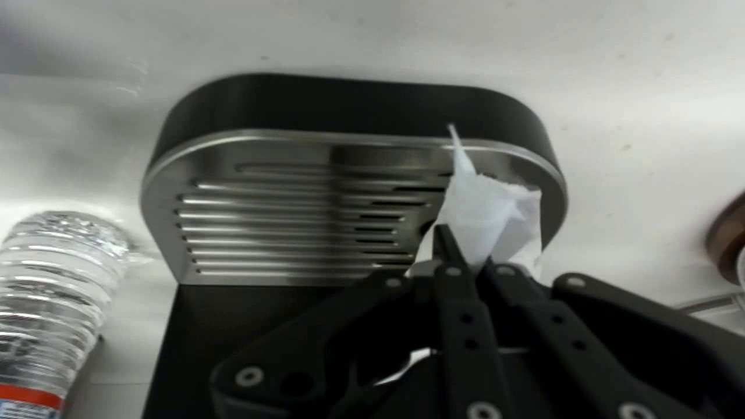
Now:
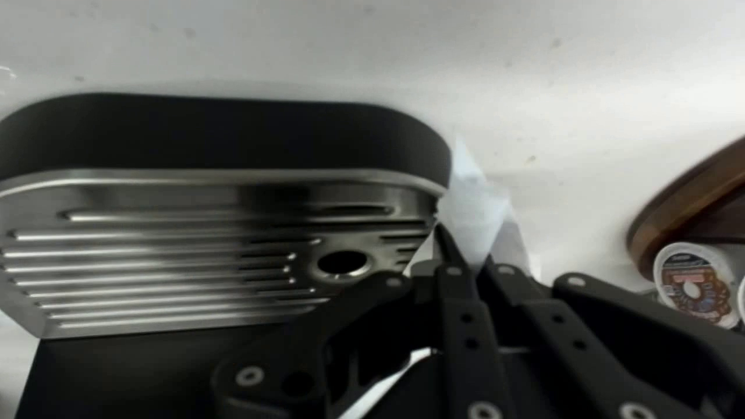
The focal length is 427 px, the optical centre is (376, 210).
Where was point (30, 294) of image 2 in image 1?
[187, 240]
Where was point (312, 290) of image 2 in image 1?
[410, 255]
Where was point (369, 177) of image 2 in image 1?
[490, 151]
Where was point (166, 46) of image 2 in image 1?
[330, 34]
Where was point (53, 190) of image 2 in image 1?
[237, 148]
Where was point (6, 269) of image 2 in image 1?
[178, 215]
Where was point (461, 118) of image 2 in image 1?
[566, 105]
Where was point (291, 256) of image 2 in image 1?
[400, 219]
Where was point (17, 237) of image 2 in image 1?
[196, 188]
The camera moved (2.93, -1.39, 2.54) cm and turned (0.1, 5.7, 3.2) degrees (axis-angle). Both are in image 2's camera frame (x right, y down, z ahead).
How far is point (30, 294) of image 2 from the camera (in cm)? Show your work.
Match in image 1: (187, 240)
Lens distortion: small
Without the rotation = (187, 240) rotated by (-0.1, -5.7, -3.2) degrees = (136, 255)
Parallax in x = 136 - 30 = 106 px
Pixels from centre = 136 - 376 = -240 px
Depth = (focal length * move right - pixels from centre * move ahead) / parallax = (427 * 2.93 - (-240) * 2.54) / 106 = (1251.11 - (-609.6)) / 106 = 1860.71 / 106 = 17.6 cm
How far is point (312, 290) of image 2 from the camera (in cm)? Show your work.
Match in image 1: (410, 255)
Lens distortion: small
Without the rotation = (410, 255) rotated by (-0.1, -5.7, -3.2) degrees = (370, 255)
Parallax in x = 370 - 312 = 58 px
Pixels from centre = 370 - 376 = -6 px
Depth = (focal length * move right - pixels from centre * move ahead) / parallax = (427 * 2.93 - (-6) * 2.54) / 58 = (1251.11 - (-15.24)) / 58 = 1266.35 / 58 = 21.8 cm
